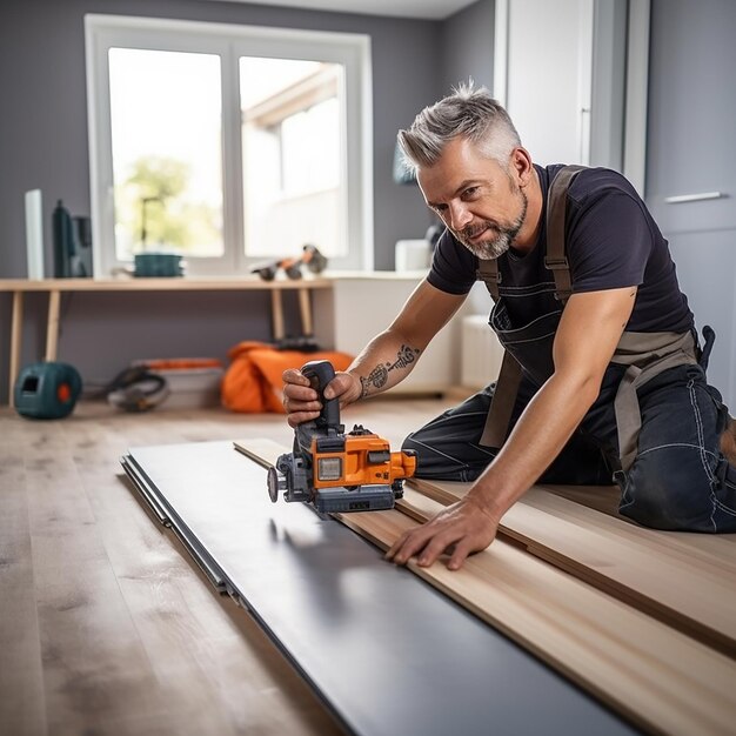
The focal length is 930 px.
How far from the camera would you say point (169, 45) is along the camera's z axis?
567cm

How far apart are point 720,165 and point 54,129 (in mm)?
3675

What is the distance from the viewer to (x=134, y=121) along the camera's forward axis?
567 centimetres

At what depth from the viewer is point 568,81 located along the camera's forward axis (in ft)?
14.1

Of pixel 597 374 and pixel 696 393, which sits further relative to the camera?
pixel 696 393

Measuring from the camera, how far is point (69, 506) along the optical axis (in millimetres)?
2764

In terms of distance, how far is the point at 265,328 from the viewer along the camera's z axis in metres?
5.96

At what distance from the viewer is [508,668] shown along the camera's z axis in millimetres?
1409

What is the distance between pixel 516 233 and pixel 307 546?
0.85m

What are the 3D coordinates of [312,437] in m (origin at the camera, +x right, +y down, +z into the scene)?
(-0.12, 0.16, 2.07)

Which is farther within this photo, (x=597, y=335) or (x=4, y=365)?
(x=4, y=365)

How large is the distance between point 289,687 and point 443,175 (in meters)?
1.06

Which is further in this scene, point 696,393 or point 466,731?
point 696,393

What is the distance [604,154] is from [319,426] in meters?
2.54

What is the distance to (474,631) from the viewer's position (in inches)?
61.0

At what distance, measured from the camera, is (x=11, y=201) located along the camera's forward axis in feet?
17.4

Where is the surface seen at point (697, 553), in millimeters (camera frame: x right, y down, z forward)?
(671, 377, 1888)

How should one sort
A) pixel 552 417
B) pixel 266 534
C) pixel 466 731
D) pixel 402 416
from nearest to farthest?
1. pixel 466 731
2. pixel 552 417
3. pixel 266 534
4. pixel 402 416

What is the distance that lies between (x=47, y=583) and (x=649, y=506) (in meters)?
1.33

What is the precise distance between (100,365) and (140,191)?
1.09 metres

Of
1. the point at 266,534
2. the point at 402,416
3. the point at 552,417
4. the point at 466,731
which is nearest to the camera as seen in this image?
the point at 466,731

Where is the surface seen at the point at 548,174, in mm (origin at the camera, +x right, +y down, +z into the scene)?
(428, -459, 2199)

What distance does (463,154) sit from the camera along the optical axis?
193cm
